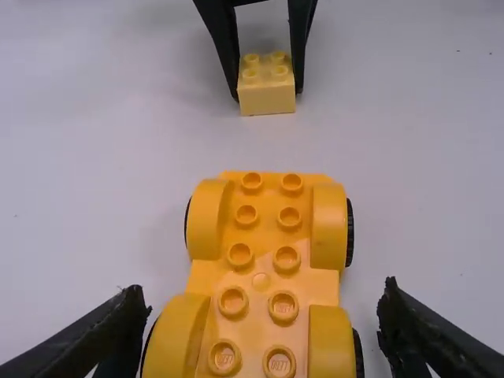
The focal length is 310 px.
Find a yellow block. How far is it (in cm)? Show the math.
Pixel: (266, 90)
Endpoints: (237, 85), (294, 81)
Size in pixels = √((294 − 237)² + (85 − 81)²) = 57 px
True size ≈ 3.2 cm
Depth = focal length × true size ÷ size in pixels = 310 × 3.2 ÷ 57 = 17.4 cm
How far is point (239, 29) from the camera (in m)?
0.25
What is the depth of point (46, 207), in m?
0.16
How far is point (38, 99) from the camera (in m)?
0.22
